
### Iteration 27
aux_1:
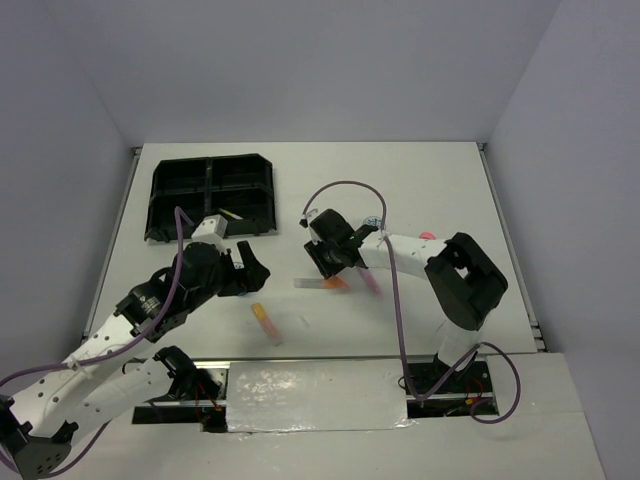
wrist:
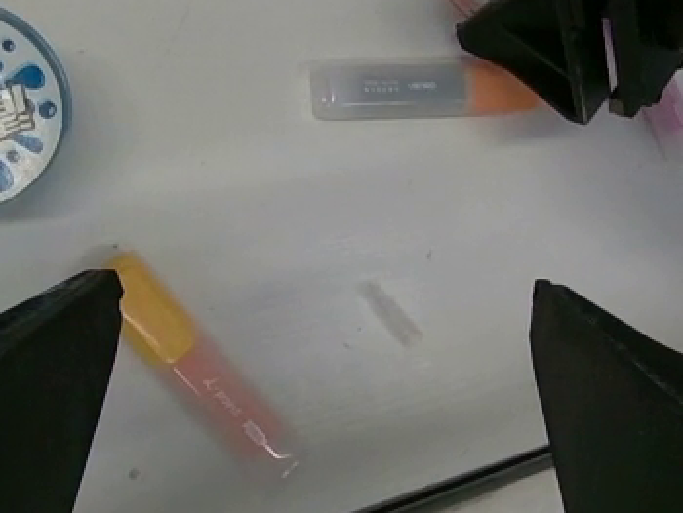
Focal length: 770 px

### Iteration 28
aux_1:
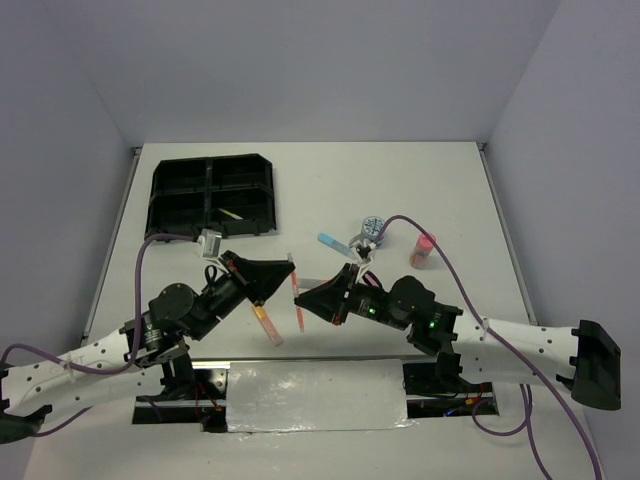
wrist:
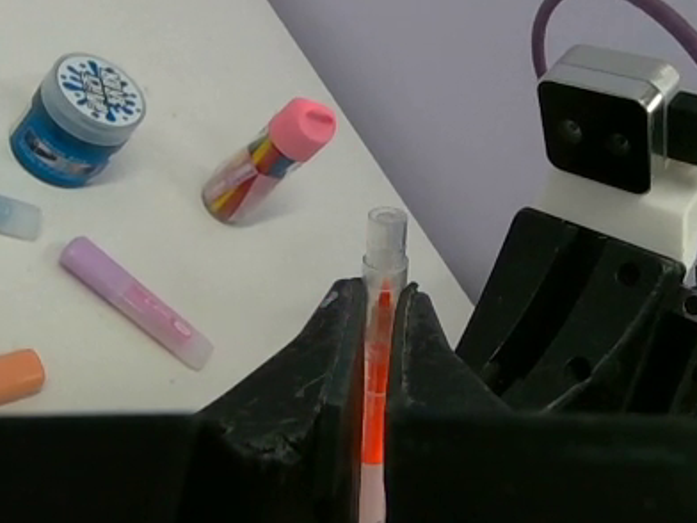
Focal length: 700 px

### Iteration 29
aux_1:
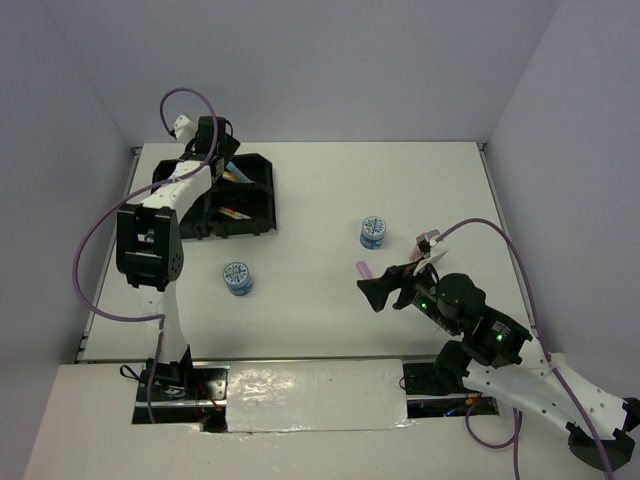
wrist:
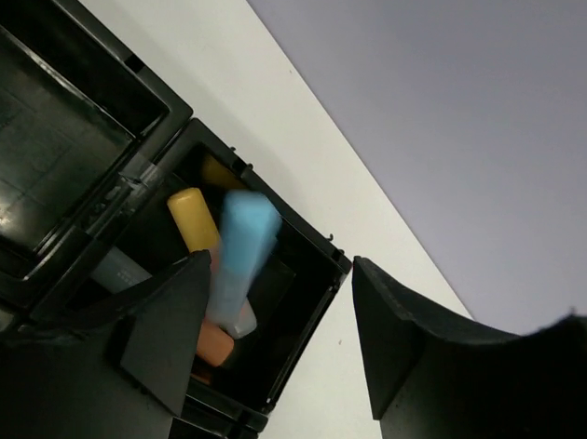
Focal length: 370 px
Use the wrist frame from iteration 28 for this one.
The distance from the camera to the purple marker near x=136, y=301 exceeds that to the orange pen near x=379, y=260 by 334 millimetres.
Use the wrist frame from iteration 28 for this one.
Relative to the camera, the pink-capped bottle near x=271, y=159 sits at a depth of 538 millimetres.
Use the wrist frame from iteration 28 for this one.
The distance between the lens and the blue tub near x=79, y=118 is 452 millimetres.
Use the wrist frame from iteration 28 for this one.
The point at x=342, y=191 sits 732 millimetres from the camera.
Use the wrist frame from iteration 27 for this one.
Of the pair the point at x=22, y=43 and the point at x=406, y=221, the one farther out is the point at x=406, y=221.
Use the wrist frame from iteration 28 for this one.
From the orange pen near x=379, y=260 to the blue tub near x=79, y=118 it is 371 millimetres.
